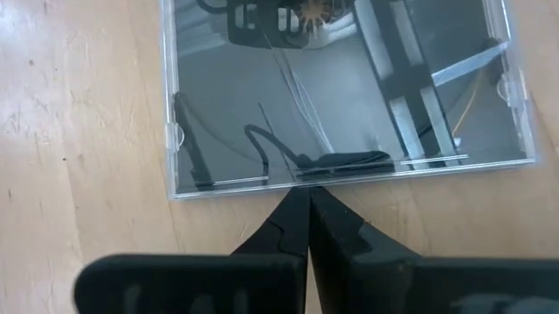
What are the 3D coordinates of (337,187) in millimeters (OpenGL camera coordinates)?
(19, -10, -95)

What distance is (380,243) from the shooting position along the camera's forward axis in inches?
2.53

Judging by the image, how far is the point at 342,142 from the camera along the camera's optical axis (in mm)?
96

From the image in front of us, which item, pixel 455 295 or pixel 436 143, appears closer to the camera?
pixel 455 295

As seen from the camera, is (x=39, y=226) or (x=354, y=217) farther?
(x=39, y=226)

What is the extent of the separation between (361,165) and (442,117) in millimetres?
30

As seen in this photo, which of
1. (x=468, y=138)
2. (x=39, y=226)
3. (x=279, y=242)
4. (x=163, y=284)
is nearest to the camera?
(x=163, y=284)

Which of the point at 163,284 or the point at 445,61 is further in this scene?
the point at 445,61

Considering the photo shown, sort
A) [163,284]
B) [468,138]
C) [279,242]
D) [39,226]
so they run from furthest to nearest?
[39,226] → [468,138] → [279,242] → [163,284]

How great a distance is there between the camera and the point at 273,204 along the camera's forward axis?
3.76 inches

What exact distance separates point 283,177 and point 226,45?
0.180 feet

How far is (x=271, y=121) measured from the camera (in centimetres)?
9.8

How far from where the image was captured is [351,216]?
7.8 cm

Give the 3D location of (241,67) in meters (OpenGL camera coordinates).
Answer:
(-0.014, 0.033, -0.107)

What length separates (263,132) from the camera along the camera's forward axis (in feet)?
0.32

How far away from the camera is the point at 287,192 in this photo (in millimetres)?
94

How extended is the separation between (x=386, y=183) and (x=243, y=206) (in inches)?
1.85

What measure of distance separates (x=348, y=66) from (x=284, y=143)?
0.04m

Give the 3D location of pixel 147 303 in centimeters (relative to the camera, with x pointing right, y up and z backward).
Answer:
(-1.6, -1.8, -3.5)

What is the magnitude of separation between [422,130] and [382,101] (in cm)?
1.6

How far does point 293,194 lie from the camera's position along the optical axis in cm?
9.4

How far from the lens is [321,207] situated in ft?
0.28

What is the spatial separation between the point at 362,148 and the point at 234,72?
0.05 metres
